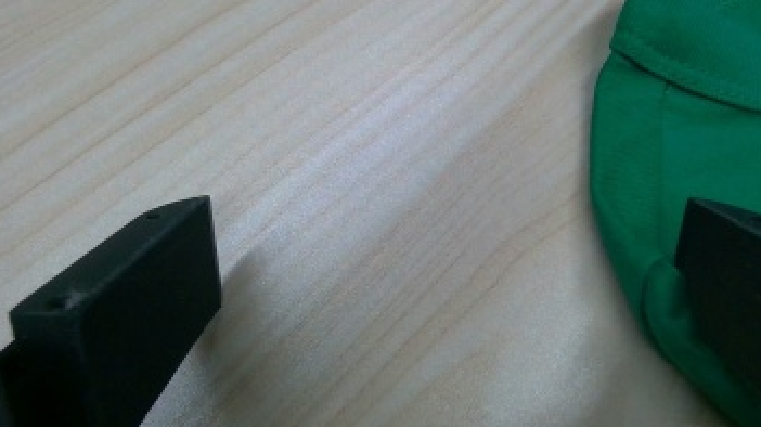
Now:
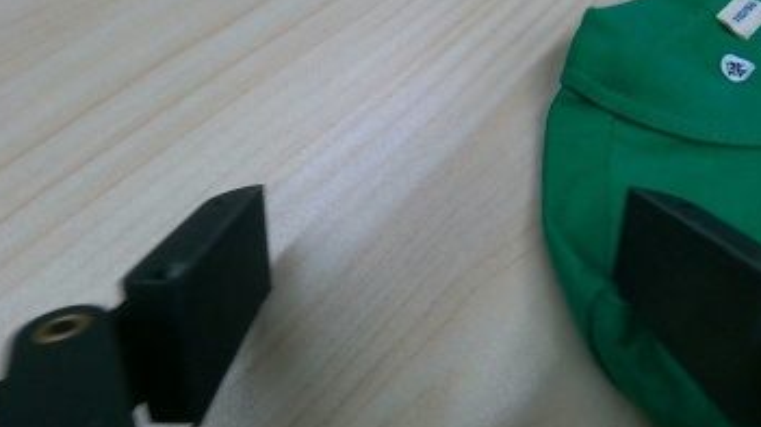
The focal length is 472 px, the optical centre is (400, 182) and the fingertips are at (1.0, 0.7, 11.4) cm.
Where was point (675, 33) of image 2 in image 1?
out of view
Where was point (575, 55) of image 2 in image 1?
[628, 18]
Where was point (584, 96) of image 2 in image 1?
[635, 62]
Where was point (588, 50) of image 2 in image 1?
[641, 14]
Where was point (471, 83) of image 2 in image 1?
[515, 48]
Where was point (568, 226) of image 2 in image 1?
[617, 195]
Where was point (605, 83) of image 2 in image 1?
[658, 48]
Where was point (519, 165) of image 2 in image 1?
[566, 131]
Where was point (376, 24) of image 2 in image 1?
out of view
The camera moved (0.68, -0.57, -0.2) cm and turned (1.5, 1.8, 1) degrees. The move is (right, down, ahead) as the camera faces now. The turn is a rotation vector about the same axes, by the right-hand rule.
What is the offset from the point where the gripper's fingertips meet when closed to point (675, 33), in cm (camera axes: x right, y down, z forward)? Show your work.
Same point in image 1: out of view, so can't triangulate
Estimated depth ≈ 13.9 cm
Right of the camera = (x − centre x) × depth ÷ focal length = (675 − 400) × 13.9 ÷ 472 = 8.1 cm
Down from the camera = (y − centre y) × depth ÷ focal length = (33 − 182) × 13.9 ÷ 472 = -4.4 cm
From the fingertips = (right, down, depth) − fingertips = (8.1, -4.4, 13.9) − (1.0, 0.7, 11.4) = (7.1, -5.1, 2.5) cm
Between the fingers? no
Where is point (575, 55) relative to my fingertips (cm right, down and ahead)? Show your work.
Same point in image 1: (628, 18)
Lens distortion: small
Without the rotation = (628, 18) rotated by (-1.5, -1.8, -1) degrees = (605, 30)
Disparity in x = 605 − 575 = 30 px
Pixels from centre = 605 − 400 = 205 px
Depth = (focal length × move right − pixels from centre × move ahead) ÷ disparity = (472 × 0.68 − 205 × (-0.2)) ÷ 30 = (320.96 − (-41)) ÷ 30 = 361.96 ÷ 30 = 12.1 cm
Right of the camera = (x − centre x) × depth ÷ focal length = (575 − 400) × 12.1 ÷ 472 = 4.5 cm
Down from the camera = (y − centre y) × depth ÷ focal length = (55 − 182) × 12.1 ÷ 472 = -3.3 cm
From the fingertips = (right, down, depth) − fingertips = (4.5, -3.3, 12.1) − (1.0, 0.7, 11.4) = (3.5, -4.0, 0.7) cm
Between the fingers? no
